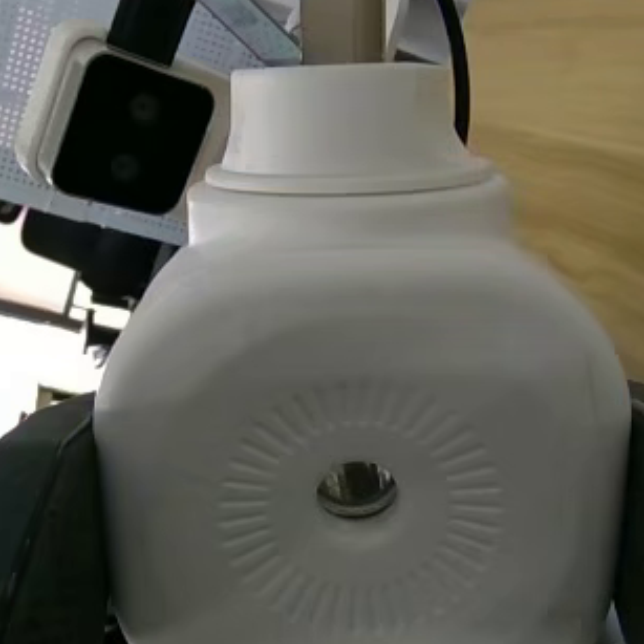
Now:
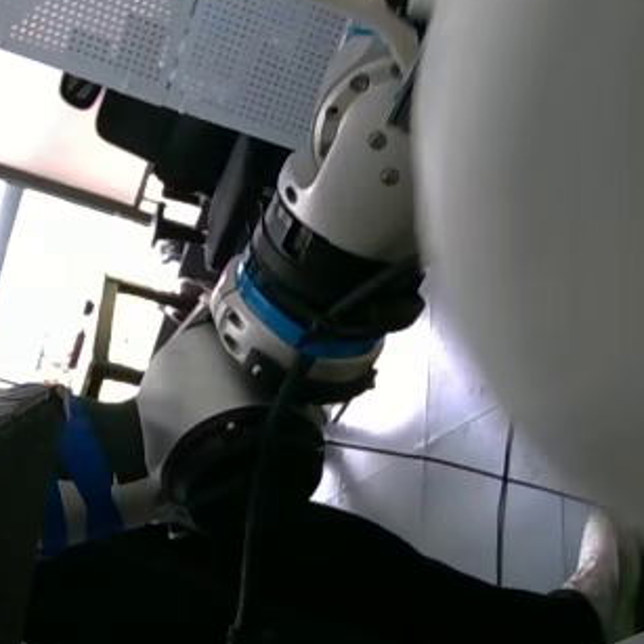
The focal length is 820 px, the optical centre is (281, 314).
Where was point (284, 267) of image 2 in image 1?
hidden
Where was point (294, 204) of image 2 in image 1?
hidden
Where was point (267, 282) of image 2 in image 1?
hidden
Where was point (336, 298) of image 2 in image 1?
hidden
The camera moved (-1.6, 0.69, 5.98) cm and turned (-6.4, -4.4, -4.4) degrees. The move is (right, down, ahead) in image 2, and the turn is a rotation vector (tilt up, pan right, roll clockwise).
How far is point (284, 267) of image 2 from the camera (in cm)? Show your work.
Match in image 1: hidden, so can't triangulate
Depth by eye ~ 28.0 cm
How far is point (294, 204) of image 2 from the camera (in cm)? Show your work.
Match in image 1: hidden, so can't triangulate
Depth by eye ~ 26.9 cm
